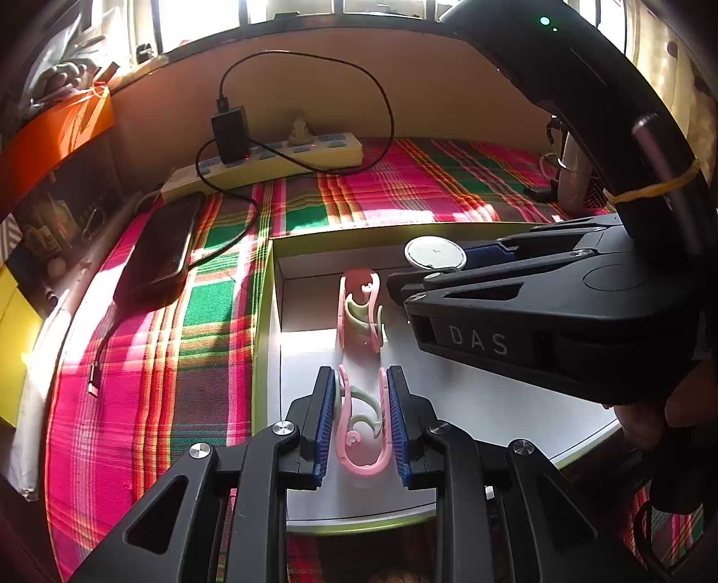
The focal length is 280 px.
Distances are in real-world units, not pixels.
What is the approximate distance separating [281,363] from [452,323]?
100 millimetres

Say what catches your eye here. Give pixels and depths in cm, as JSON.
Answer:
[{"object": "white box", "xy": [453, 399], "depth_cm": 12.7}, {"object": "pink hair clip", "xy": [362, 431], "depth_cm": 10.3}]

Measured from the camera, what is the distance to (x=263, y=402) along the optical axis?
102mm

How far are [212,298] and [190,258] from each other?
2.13 inches

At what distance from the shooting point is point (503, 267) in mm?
80

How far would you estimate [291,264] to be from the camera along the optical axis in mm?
166

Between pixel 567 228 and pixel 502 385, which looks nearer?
pixel 567 228

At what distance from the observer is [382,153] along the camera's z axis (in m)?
0.34

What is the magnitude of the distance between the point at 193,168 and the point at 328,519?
0.39 meters

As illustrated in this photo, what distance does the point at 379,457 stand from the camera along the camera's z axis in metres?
0.10

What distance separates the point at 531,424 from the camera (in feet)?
0.38

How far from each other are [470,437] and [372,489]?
0.192ft

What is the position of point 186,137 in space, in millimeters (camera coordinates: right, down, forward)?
(-269, -261, 310)

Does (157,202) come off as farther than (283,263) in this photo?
Yes

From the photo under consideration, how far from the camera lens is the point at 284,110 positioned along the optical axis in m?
0.33

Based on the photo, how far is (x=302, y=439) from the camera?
0.07 metres

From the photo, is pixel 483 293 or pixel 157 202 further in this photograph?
pixel 157 202

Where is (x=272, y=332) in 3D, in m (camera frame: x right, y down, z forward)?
(-0.044, 0.014, 0.135)
